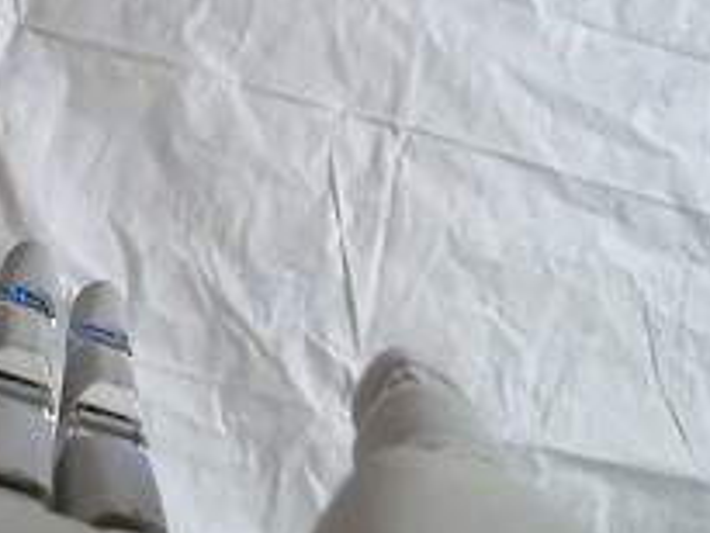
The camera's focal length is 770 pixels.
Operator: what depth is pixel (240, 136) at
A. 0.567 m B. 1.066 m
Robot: A
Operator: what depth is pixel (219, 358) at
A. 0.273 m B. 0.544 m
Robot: B
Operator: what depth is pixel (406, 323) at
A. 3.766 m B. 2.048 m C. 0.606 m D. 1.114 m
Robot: C
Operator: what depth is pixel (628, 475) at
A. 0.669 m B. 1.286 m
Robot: A
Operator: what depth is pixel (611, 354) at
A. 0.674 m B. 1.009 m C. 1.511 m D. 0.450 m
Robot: A
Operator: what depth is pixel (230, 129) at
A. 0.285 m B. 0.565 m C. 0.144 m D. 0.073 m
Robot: B
